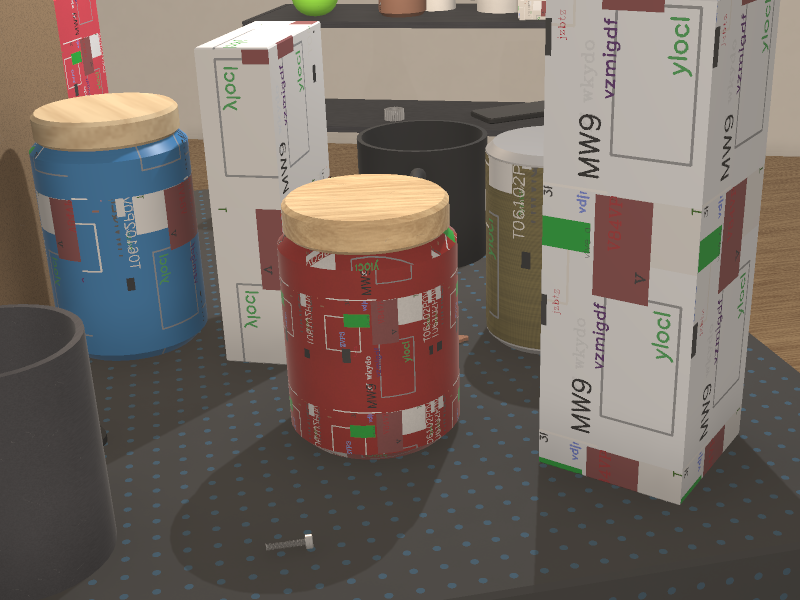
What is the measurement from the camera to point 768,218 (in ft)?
10.03

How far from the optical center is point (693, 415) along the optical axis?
0.44 meters

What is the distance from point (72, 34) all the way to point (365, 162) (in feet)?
0.72

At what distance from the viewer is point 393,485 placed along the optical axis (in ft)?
1.55

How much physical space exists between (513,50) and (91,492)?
3484 millimetres

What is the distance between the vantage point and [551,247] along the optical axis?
44.3 cm

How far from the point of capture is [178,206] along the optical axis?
0.58m

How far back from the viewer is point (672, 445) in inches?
17.36

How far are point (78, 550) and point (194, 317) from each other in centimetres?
21.6

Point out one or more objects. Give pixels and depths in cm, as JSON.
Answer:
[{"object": "bolt", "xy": [298, 542], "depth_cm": 42.9}]

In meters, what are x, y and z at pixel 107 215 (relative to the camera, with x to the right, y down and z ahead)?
(-0.151, -0.044, 0.561)

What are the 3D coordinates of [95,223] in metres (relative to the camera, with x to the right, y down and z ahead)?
(-0.157, -0.040, 0.562)

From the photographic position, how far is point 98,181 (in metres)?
0.55

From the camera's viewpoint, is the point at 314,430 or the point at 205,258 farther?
the point at 205,258

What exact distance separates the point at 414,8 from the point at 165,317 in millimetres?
1073

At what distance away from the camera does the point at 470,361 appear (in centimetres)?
58.3

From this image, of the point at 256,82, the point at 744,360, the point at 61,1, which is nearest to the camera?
the point at 744,360

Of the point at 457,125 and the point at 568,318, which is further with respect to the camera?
the point at 457,125
